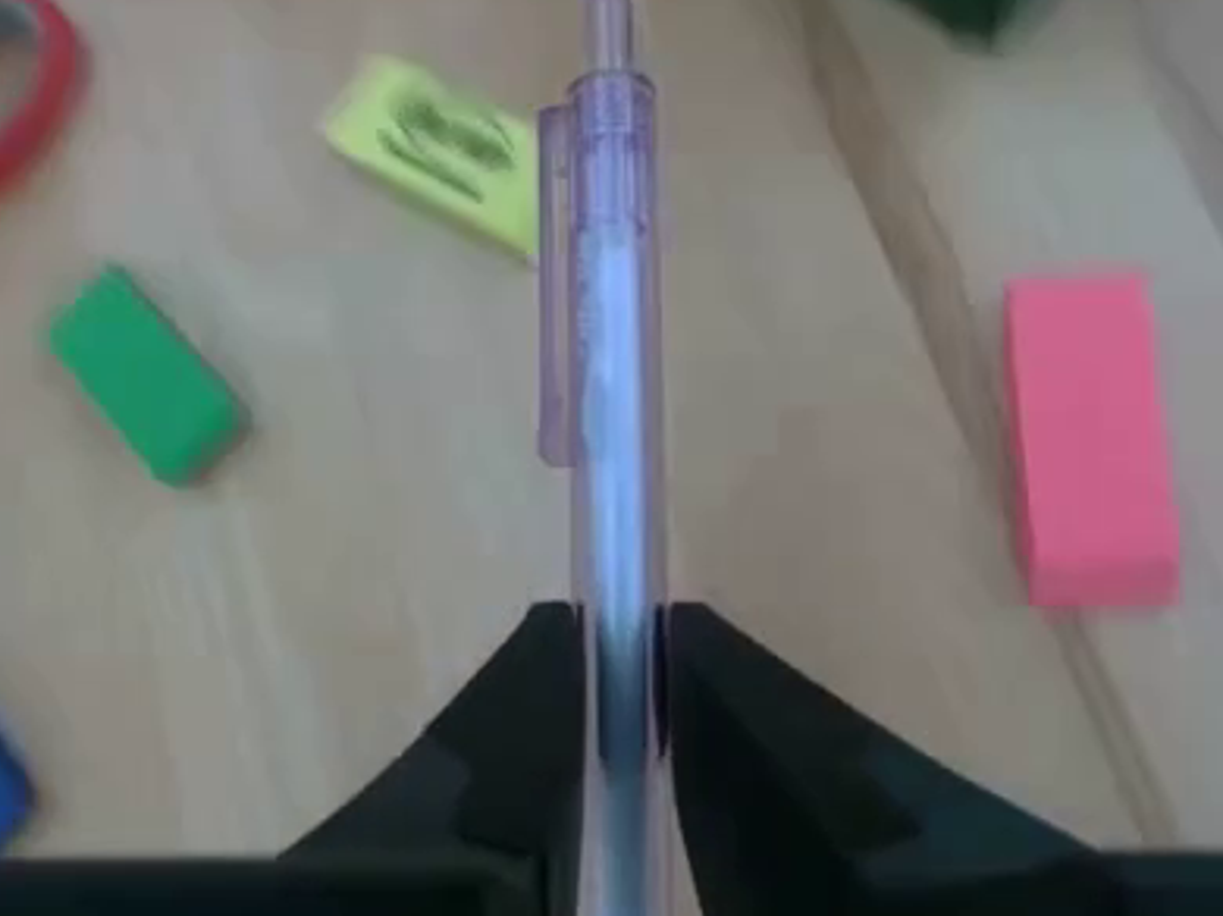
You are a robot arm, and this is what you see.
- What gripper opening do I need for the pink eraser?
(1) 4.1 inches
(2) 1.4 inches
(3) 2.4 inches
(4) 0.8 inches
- 4
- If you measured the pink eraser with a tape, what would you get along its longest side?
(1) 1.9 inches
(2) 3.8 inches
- 1
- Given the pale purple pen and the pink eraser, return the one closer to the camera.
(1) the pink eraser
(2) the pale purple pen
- 2
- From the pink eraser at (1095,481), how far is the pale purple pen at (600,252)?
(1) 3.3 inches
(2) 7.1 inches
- 1
